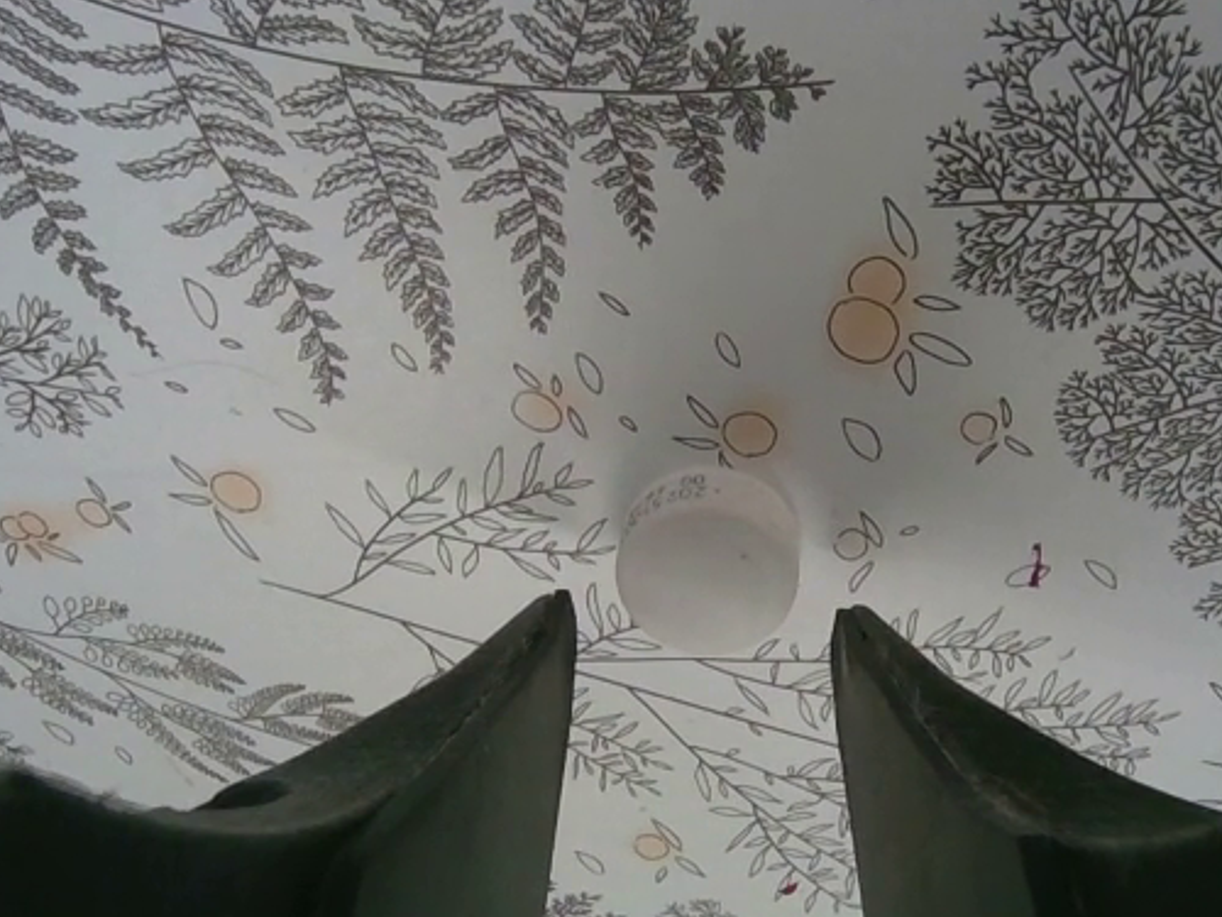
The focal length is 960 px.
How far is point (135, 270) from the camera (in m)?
0.147
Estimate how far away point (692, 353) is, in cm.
14.7
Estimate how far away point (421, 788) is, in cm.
7.6
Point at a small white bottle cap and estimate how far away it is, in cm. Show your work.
Position in the image: (712, 536)
Edge pixels: (707, 470), (707, 654)
Apparent size = 654 − 470 = 184 px
Real size ≈ 3.0 cm
Depth = focal length × real size / apparent size = 960 × 3.0 / 184 = 15.7 cm
